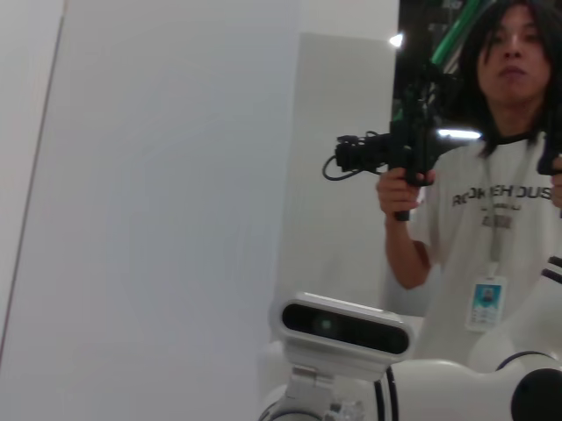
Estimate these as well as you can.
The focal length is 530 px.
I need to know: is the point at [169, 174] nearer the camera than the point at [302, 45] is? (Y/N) Y
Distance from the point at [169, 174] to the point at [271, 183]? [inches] 6.4 inches
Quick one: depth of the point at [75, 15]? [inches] 35.0 inches
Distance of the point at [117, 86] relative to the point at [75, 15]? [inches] 5.6 inches
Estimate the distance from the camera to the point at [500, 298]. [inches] 37.6 inches
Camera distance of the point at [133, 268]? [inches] 31.2 inches
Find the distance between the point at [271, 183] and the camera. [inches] 33.9 inches
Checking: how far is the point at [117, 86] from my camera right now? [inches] 34.3 inches
